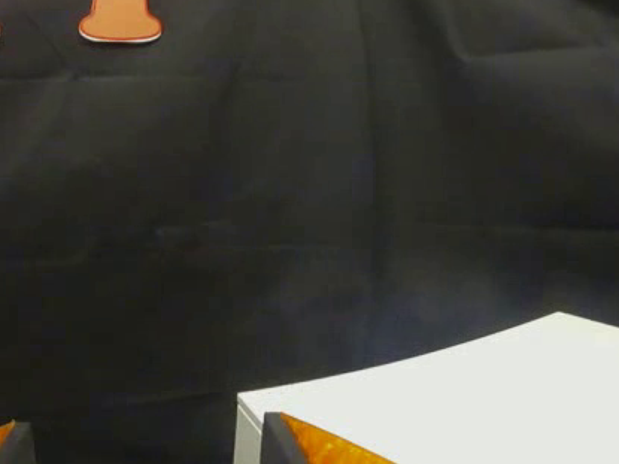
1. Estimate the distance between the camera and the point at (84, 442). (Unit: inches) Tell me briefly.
Somewhere near 37.8 inches.
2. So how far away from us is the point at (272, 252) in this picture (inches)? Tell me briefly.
The depth is 42.6 inches.
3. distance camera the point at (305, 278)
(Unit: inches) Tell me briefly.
44.1 inches.
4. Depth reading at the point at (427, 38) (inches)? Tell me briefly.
Its depth is about 43.2 inches.
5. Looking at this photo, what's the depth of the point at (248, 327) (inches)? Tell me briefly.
The point at (248, 327) sits about 42.6 inches away.
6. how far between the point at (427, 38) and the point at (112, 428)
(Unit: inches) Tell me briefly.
Approximately 51.3 inches.
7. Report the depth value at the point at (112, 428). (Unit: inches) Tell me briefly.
The point at (112, 428) sits about 38.8 inches away.
